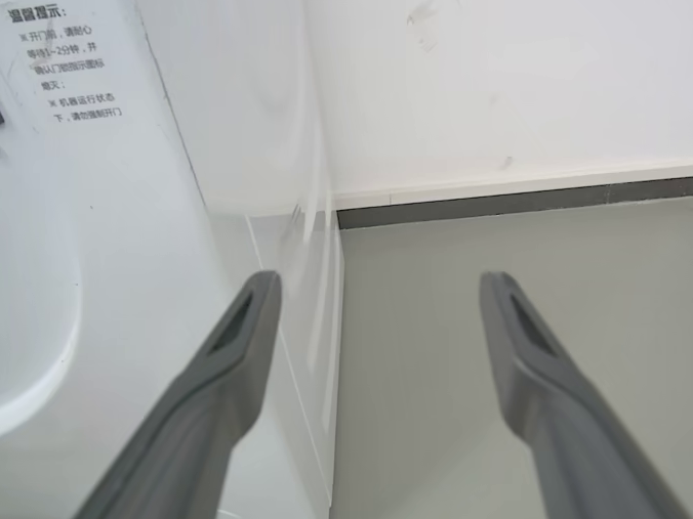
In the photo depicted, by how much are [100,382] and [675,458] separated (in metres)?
0.584

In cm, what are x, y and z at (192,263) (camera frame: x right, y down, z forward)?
(-8.3, 0.2, 27.6)

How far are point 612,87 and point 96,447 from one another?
0.853 m

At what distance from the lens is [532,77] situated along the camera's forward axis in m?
0.799

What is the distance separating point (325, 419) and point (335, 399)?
101 millimetres

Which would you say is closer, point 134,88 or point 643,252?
point 134,88

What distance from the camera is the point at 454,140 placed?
0.875 metres

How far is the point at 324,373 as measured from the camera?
0.581 meters

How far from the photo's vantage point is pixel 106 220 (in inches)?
10.23

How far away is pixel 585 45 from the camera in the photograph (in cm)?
76.2

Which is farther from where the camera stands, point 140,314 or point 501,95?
point 501,95

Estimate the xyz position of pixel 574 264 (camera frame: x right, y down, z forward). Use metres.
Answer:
(0.376, 0.008, 0.818)

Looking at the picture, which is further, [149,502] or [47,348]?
[47,348]

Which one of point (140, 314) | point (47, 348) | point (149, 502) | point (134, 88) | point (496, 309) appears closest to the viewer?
point (149, 502)

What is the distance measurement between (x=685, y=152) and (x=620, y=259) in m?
0.239

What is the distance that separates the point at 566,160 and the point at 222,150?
75.3 cm

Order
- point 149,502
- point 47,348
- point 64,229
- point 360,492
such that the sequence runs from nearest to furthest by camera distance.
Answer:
point 149,502
point 64,229
point 47,348
point 360,492

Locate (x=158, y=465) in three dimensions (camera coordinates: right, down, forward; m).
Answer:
(-0.026, 0.028, 0.070)

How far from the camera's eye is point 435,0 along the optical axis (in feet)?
2.446

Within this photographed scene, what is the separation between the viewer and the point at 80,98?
0.729 ft

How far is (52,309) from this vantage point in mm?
327

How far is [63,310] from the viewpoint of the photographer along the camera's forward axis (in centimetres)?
32.1

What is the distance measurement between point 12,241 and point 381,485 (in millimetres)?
452
